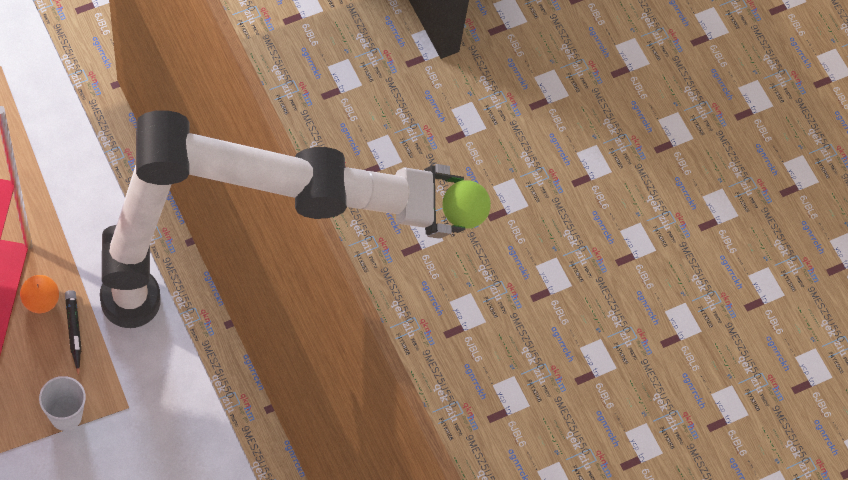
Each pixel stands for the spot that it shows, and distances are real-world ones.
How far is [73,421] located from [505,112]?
162.6cm

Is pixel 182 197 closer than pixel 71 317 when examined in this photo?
No

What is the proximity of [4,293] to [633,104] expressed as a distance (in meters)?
1.73

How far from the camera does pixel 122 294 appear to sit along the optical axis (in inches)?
133.50

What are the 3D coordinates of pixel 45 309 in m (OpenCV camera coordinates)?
(-0.601, 0.110, 3.432)

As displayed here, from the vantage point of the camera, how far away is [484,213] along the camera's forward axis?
3.19m

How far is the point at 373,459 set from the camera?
3.60m

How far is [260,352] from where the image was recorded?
167.41 inches

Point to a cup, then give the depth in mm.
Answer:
(63, 402), 3400 mm

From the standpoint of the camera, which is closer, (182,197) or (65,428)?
(65,428)

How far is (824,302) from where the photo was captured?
4.56 metres

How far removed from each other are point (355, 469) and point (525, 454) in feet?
2.19

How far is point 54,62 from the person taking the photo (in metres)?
3.65

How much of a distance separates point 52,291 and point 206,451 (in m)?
0.35

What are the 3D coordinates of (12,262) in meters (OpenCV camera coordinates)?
(-0.664, 0.036, 3.489)

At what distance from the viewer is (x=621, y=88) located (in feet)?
15.54

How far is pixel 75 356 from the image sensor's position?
342.2 cm

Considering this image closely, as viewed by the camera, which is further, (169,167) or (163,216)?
(163,216)
